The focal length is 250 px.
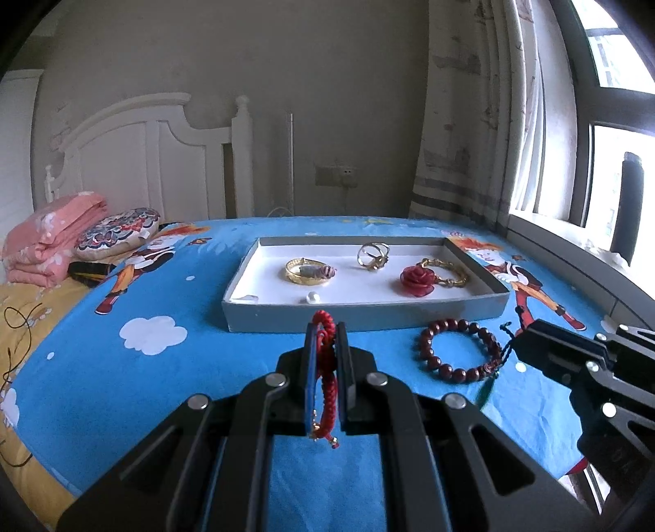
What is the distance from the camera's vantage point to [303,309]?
208mm

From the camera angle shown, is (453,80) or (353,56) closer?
(453,80)

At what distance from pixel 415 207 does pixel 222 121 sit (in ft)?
2.767

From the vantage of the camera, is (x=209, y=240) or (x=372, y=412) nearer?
(x=372, y=412)

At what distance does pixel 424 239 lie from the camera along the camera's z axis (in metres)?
0.373

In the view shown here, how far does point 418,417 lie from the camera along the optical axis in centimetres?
5.8

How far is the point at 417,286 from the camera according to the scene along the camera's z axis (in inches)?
10.72

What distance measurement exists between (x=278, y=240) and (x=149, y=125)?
105.0 centimetres

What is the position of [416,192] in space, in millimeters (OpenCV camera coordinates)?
(311, -265, 809)

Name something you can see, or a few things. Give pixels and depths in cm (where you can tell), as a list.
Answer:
- gold chain bracelet [448,274]
- gold bangle [308,272]
- window sill [581,266]
- white headboard [152,164]: 87.7 cm
- red braided cord bracelet [326,368]
- dark red bead bracelet [459,350]

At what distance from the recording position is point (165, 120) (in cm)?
80.0

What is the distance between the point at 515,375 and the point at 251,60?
1.234m

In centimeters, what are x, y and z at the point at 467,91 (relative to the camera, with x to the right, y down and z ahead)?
(45.3, -57.1, 56.6)

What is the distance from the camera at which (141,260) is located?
35.0 centimetres

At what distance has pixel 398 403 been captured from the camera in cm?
6.5

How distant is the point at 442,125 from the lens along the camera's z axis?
0.661 metres

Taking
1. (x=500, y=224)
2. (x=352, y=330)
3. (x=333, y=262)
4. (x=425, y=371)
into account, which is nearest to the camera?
(x=425, y=371)

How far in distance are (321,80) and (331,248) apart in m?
0.873
